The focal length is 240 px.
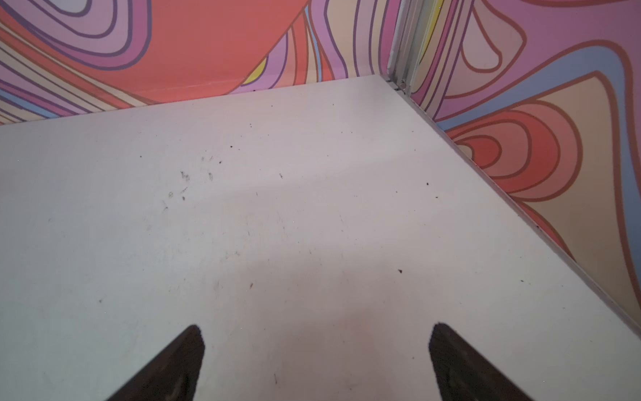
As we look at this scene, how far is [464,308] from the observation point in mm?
176

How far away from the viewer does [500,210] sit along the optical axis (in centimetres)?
23.4

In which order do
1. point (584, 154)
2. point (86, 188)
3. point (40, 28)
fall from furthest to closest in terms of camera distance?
point (40, 28) > point (86, 188) > point (584, 154)

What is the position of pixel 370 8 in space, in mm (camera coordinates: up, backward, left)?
(275, -372, -76)

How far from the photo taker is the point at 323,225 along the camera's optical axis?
0.218m

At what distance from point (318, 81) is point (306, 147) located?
19.0cm

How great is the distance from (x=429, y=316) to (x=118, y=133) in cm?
38.2

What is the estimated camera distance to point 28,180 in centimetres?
24.7

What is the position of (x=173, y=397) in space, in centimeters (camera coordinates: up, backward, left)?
(-5.8, -7.7, 4.6)

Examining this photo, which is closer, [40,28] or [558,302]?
[558,302]

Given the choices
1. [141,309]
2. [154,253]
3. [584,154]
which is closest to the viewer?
[141,309]

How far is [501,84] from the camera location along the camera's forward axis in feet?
0.936

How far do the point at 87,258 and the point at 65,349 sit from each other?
0.066 m

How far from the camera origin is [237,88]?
0.392 m

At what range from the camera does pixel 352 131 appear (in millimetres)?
308

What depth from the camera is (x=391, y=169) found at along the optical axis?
0.266 metres

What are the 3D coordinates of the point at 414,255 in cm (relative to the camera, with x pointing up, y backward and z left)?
(-4.2, -20.1, -7.7)

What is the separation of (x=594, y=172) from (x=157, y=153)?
42.8 centimetres

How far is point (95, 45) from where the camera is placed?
0.310 m

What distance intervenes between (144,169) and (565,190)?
425mm

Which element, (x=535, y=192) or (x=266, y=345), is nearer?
(x=266, y=345)

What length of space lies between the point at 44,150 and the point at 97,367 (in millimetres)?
269

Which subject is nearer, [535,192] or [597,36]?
[597,36]
